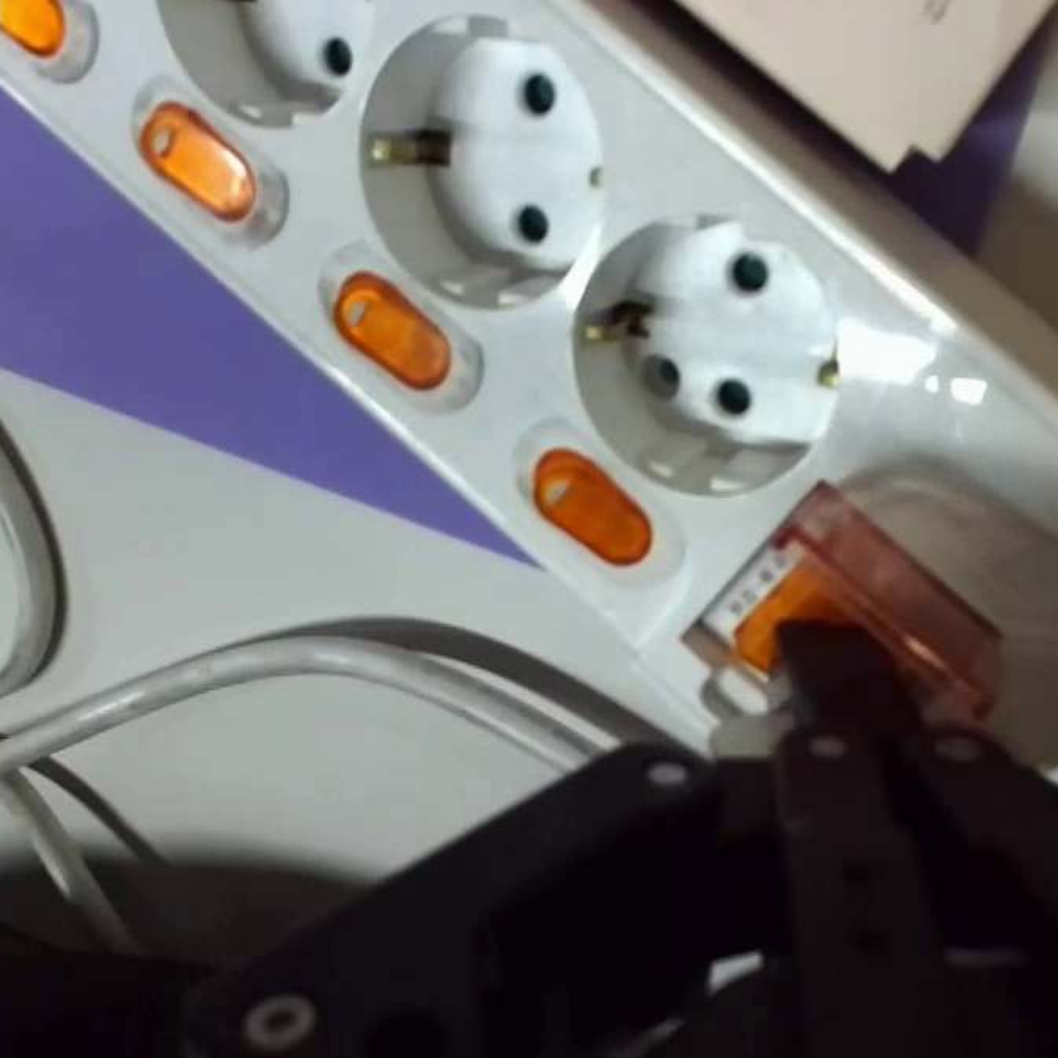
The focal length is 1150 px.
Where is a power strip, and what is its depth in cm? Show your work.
Location: (634, 308)
Opposite edges: (432, 464), (744, 94)
Size in the image = sqrt((744 - 432)^2 + (464 - 94)^2) = 484 px
Physical size: about 7.5 cm
Distance from the camera = focal length * physical size / size in the image = 1150 * 7.5 / 484 = 17.8 cm
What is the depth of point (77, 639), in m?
0.301
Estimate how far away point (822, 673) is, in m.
0.150
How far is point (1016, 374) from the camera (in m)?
0.143
